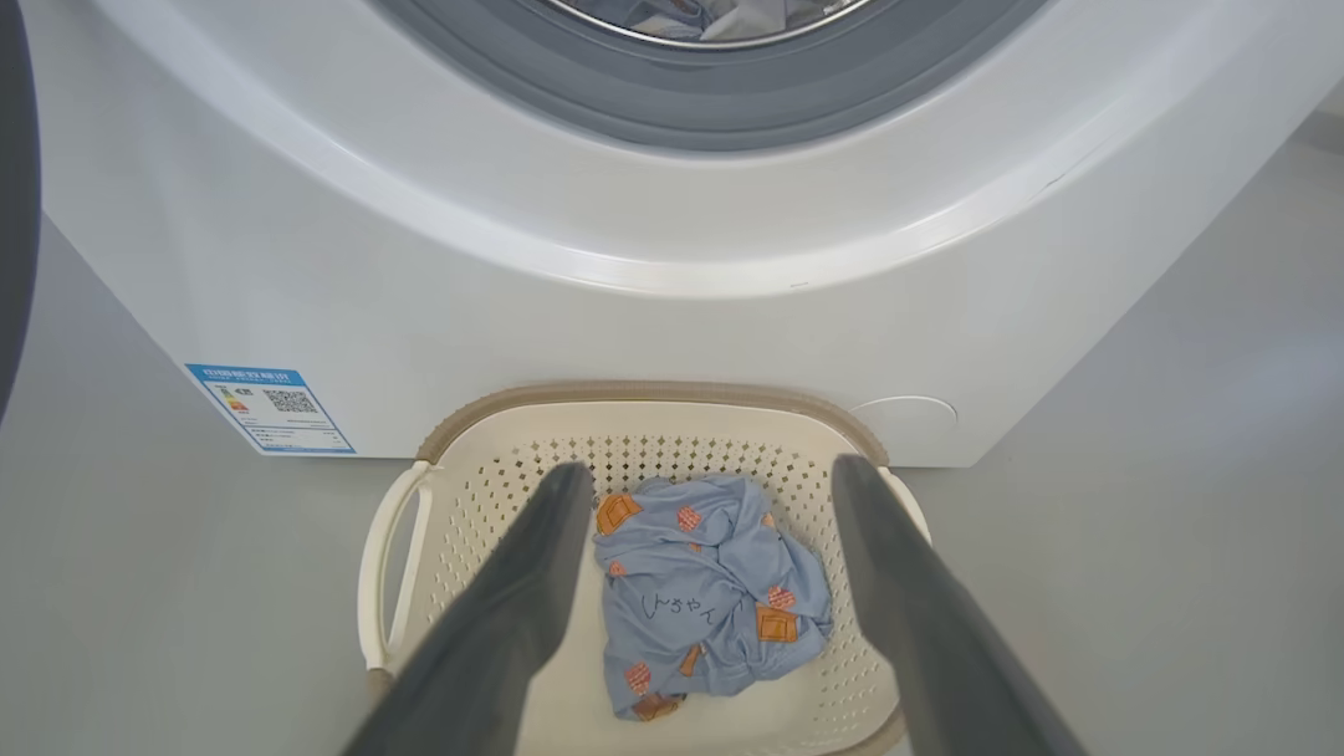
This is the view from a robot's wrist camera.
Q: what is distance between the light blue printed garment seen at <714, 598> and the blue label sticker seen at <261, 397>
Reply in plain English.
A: The light blue printed garment seen at <714, 598> and the blue label sticker seen at <261, 397> sit about 32.1cm from each other.
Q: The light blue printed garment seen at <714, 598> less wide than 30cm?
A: Yep
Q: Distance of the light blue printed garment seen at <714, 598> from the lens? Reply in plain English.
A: The light blue printed garment seen at <714, 598> has a depth from the camera of 41.6cm.
